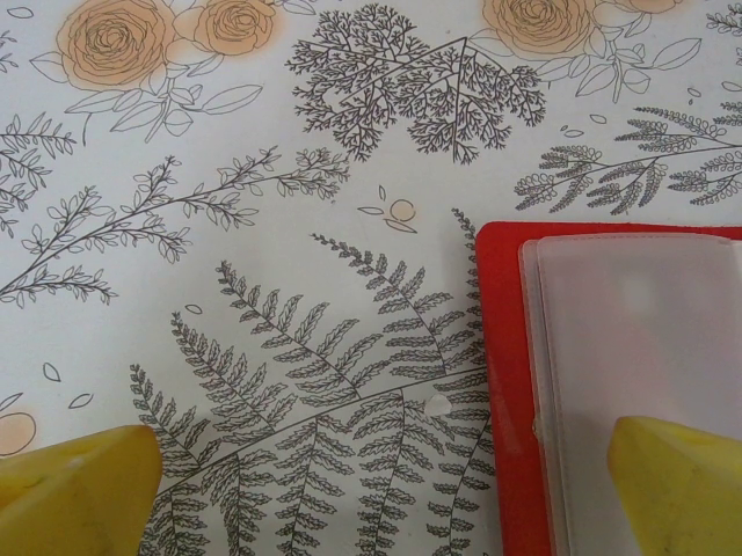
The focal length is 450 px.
What's the camera's distance to the red cover at x=501, y=240? (in cm) Just the number.
Answer:
12.2
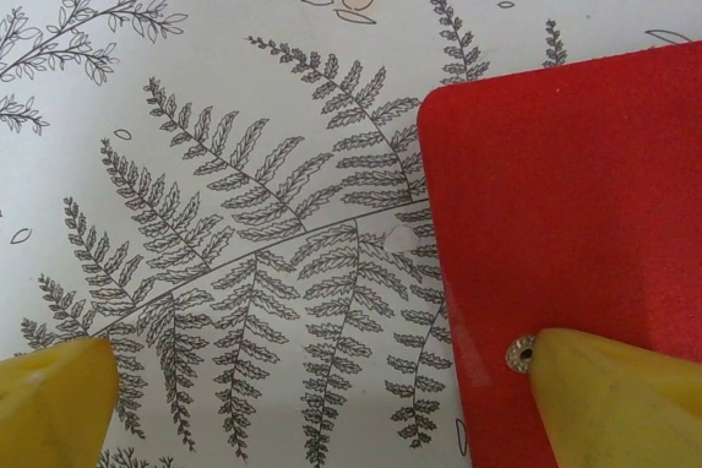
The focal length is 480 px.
What's the camera's distance to the red cover at x=564, y=170? (in cm) Just the number.
Answer:
9.2
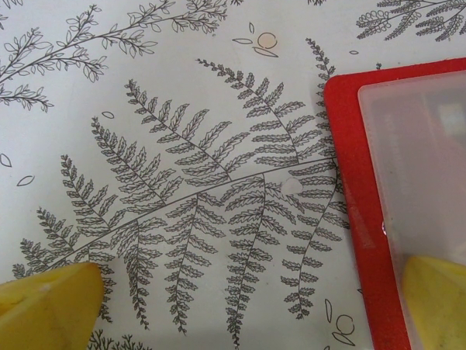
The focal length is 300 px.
What's the camera's distance to the red cover at x=385, y=318? (in cm) Just the number.
Answer:
9.3
